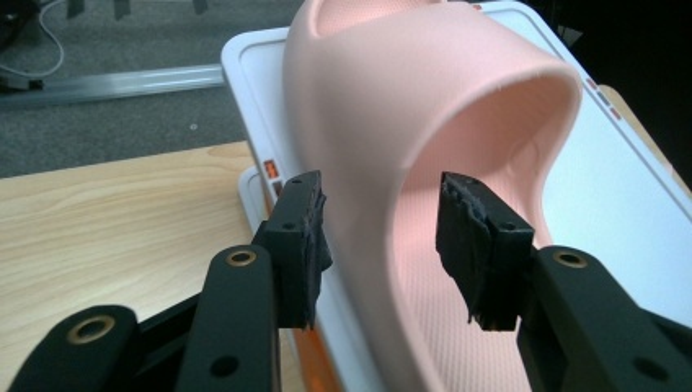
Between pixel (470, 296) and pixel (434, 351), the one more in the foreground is pixel (470, 296).
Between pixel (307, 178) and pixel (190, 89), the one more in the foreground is pixel (307, 178).
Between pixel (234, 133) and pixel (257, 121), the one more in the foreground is pixel (257, 121).
